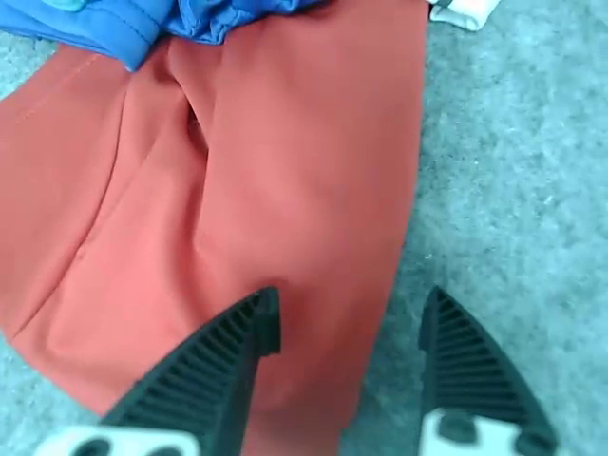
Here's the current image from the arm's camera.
**Tell me the distance from the camera to the spot at 313,109.**
15.5 cm.

**Which is nearer to us in this shot, the spot at 372,86 or the spot at 431,398?**
The spot at 431,398.

**Taking depth into account, what's the distance between the spot at 372,86 and the spot at 62,269?**
13.0 cm.

